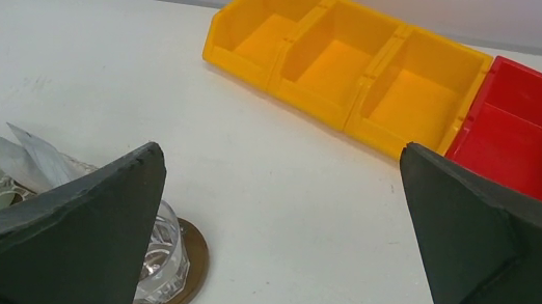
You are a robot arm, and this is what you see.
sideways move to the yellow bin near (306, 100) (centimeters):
right 2.7
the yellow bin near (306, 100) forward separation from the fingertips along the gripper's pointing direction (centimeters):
26.5
